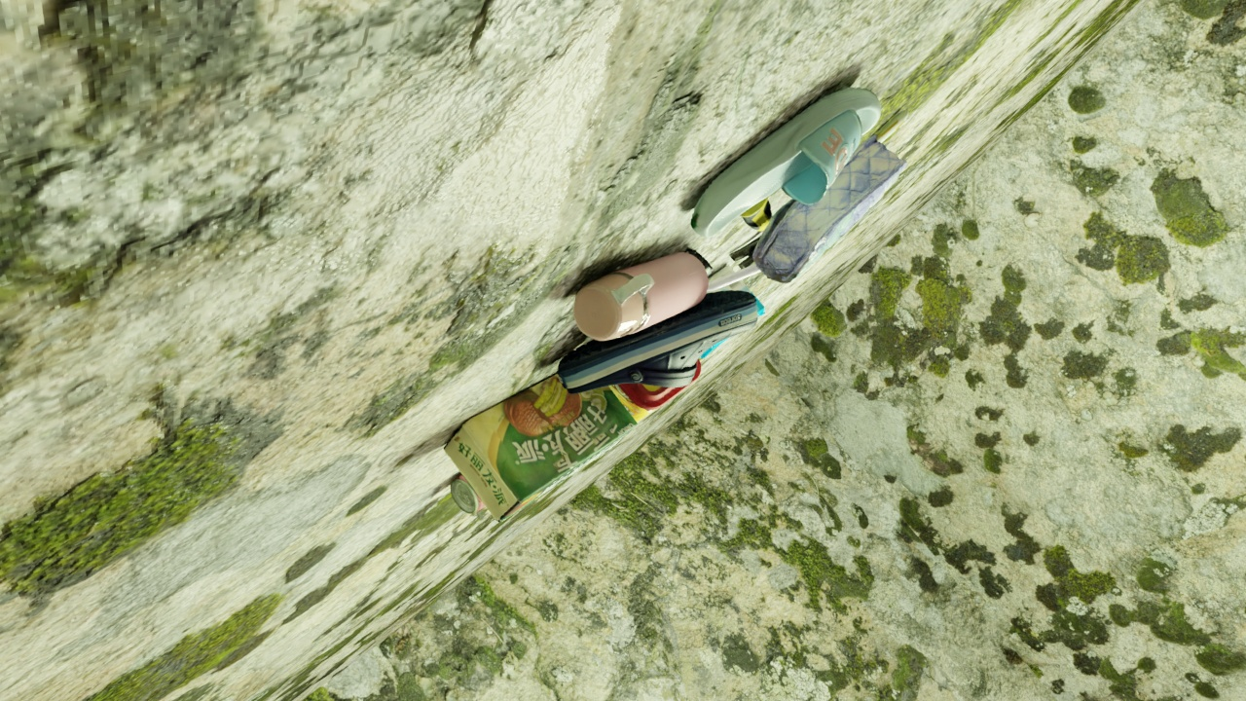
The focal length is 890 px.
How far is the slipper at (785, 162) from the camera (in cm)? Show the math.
Edges: (697, 234), (878, 98)
Real size across the line of sight ≈ 23.1 cm
Apparent size = √((878 - 697)² + (234 - 98)²) = 226 px
Depth = focal length · real size / apparent size = 890 · 23.1 / 226 = 91.0 cm
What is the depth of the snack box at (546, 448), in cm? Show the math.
Edges: (459, 506), (625, 395)
Real size across the line of sight ≈ 24.7 cm
Apparent size = √((625 - 459)² + (506 - 395)²) = 200 px
Depth = focal length · real size / apparent size = 890 · 24.7 / 200 = 109.9 cm
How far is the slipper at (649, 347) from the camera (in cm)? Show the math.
Edges: (564, 387), (764, 306)
Real size across the line of sight ≈ 25.5 cm
Apparent size = √((764 - 564)² + (387 - 306)²) = 216 px
Depth = focal length · real size / apparent size = 890 · 25.5 / 216 = 105.1 cm
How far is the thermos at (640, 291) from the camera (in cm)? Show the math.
Edges: (574, 319), (709, 274)
Real size across the line of sight ≈ 14.7 cm
Apparent size = √((709 - 574)² + (319 - 274)²) = 142 px
Depth = focal length · real size / apparent size = 890 · 14.7 / 142 = 92.1 cm
